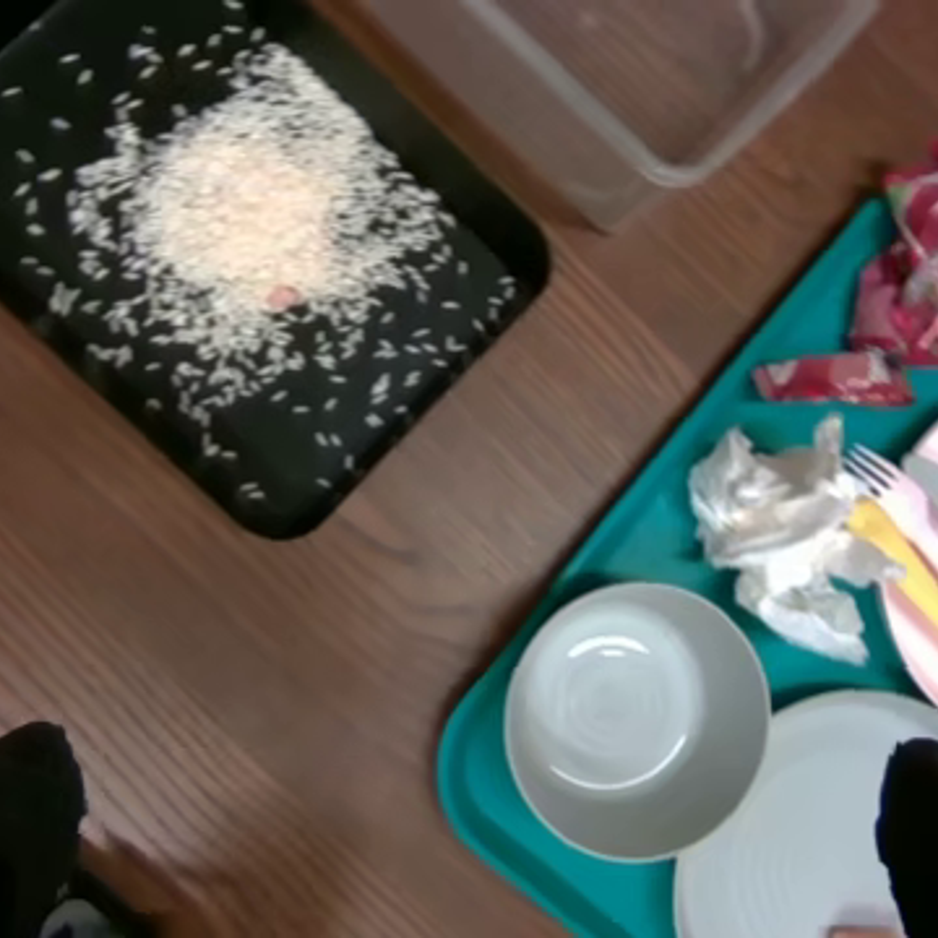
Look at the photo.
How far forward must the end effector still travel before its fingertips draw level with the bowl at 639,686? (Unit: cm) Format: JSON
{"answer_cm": 25.0}
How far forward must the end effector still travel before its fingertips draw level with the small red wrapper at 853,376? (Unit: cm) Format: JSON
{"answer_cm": 32.5}
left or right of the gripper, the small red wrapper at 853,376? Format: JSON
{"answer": "right"}
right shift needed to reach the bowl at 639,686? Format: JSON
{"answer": true}
